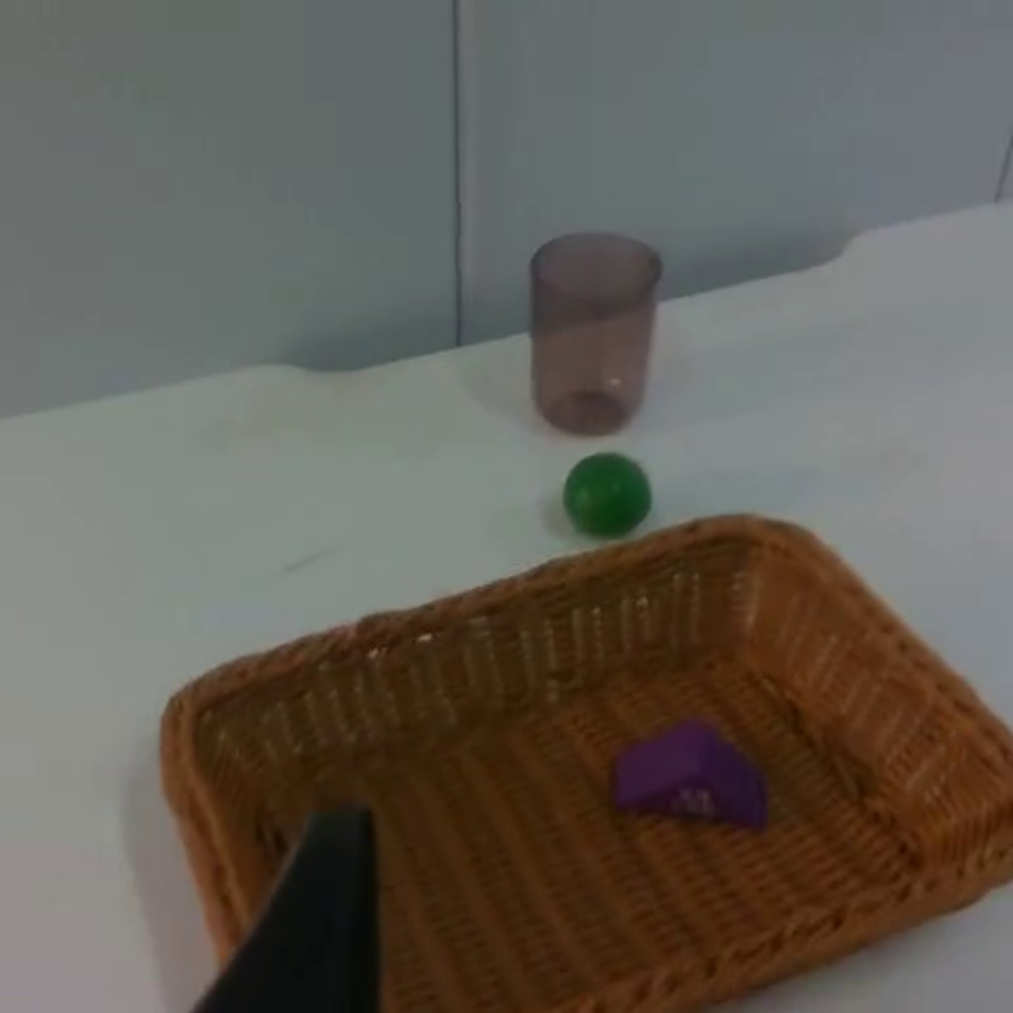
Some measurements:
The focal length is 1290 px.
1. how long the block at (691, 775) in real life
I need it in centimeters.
About 6.0 centimeters.
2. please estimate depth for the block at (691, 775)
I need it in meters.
0.518 meters.
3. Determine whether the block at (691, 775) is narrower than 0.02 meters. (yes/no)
No.
